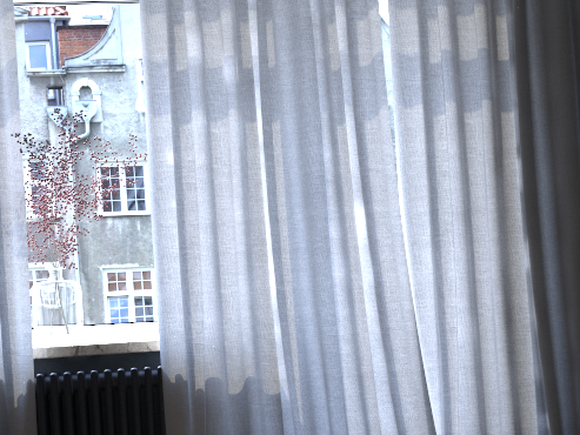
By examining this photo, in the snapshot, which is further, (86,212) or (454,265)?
(86,212)

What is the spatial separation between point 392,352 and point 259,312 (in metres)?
0.49

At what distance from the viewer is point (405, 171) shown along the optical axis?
379cm

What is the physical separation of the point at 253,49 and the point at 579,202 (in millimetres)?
1298

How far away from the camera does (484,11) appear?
390 cm

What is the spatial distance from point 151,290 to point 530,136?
1529 millimetres

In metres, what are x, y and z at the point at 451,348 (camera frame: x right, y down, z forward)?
(0.57, 0.47, 3.69)

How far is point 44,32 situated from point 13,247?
0.96 m

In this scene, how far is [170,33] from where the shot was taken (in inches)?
146

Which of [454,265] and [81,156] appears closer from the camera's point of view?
[454,265]

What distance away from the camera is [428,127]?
3.78 metres

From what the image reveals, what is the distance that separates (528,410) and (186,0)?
6.24 ft

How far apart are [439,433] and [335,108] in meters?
1.21

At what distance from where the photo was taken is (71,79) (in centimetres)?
408

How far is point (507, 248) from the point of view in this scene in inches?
148

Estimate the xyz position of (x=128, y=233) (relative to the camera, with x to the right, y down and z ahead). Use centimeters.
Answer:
(-62, 6, 403)

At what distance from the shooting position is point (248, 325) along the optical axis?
3658mm

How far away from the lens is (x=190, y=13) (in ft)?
12.4

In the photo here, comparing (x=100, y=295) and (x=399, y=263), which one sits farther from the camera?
(x=100, y=295)

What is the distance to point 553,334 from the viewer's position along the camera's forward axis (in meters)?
3.74

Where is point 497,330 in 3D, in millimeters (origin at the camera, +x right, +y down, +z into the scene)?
(753, 412, 3764)
